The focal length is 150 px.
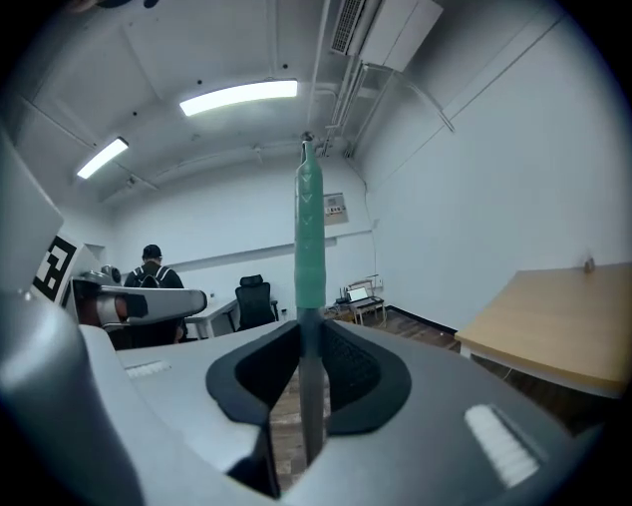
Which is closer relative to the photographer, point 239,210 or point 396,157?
point 396,157

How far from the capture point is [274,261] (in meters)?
2.35

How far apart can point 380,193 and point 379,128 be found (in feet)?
3.30

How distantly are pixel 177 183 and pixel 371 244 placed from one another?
12.436ft

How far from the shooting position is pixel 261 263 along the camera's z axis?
91.05 inches

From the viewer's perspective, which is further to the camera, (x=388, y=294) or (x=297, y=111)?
(x=388, y=294)

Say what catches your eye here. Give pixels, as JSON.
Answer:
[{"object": "handle", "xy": [308, 255]}]

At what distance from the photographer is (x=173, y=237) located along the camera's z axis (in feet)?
6.71

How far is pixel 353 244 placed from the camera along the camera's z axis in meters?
2.55

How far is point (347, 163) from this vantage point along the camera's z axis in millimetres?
2609

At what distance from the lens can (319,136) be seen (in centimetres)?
211.0

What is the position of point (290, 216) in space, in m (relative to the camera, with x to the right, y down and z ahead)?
(-0.412, -0.598, 2.386)

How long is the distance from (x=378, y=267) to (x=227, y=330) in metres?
2.81

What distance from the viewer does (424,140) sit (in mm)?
1186

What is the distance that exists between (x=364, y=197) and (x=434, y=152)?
151.3 centimetres

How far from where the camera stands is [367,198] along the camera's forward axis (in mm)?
2577

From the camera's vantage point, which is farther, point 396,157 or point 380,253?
point 380,253

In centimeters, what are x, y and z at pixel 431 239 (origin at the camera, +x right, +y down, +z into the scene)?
(129.9, -14.9, 147.3)
